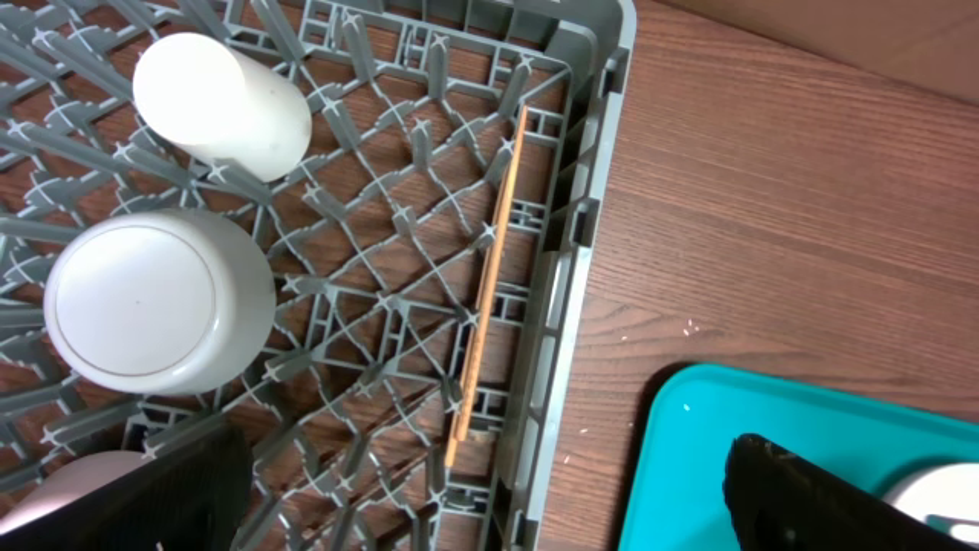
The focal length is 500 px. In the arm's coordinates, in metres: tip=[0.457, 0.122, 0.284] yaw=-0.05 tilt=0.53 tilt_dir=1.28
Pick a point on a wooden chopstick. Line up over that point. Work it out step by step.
Wooden chopstick: pixel (500, 216)
Where the gripper would land: (437, 344)
Offset right in the image ≈ 0.040 m
Offset up in the image ≈ 0.088 m
Image right, in the arm's axes = (cos(yaw), sin(yaw)) = (cos(-0.05), sin(-0.05)) = (0.999, -0.050)
Image up, in the arm's axes = (-sin(yaw), cos(yaw)) = (0.050, 0.999)
Move = offset right · image right + offset up · image up = 0.040 · (0.999, -0.050) + 0.088 · (0.050, 0.999) = (0.044, 0.086) m
Goal = tip + move = (0.457, 0.122) + (0.044, 0.086) = (0.501, 0.208) m
Length of the move = √(0.044² + 0.086²) = 0.097 m
Lined up before moving (within 0.02 m)? 0.097 ≥ 0.02, so no
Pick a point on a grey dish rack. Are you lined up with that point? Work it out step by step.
Grey dish rack: pixel (94, 169)
Where the gripper would land: (437, 344)
Offset right in the image ≈ -0.227 m
Offset up in the image ≈ 0.115 m
Image right, in the arm's axes = (cos(yaw), sin(yaw)) = (cos(-0.05), sin(-0.05)) = (0.999, -0.050)
Image up, in the arm's axes = (-sin(yaw), cos(yaw)) = (0.050, 0.999)
Move = offset right · image right + offset up · image up = -0.227 · (0.999, -0.050) + 0.115 · (0.050, 0.999) = (-0.221, 0.126) m
Goal = tip + move = (0.457, 0.122) + (-0.221, 0.126) = (0.236, 0.248) m
Length of the move = √((-0.221)² + 0.126²) = 0.254 m
Lined up (within 0.02 m)? 0.254 ≥ 0.02, so no
